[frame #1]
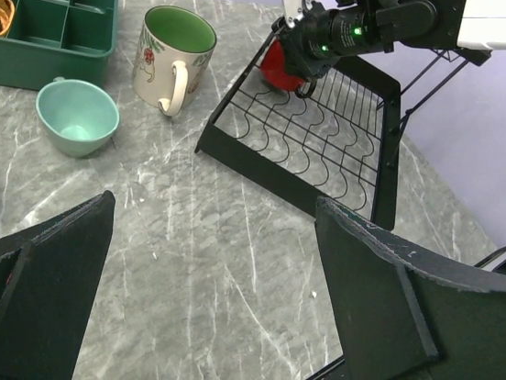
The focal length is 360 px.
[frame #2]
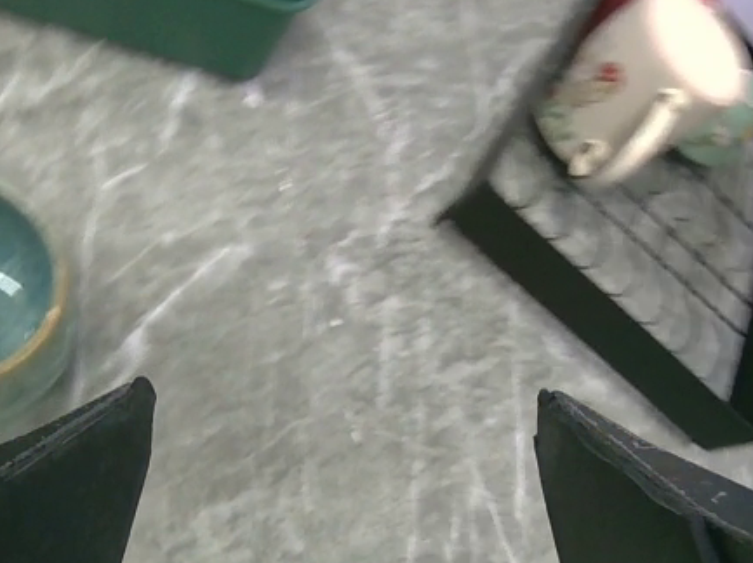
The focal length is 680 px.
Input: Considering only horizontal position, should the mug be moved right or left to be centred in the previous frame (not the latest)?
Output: Right.
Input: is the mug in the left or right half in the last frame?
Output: Right.
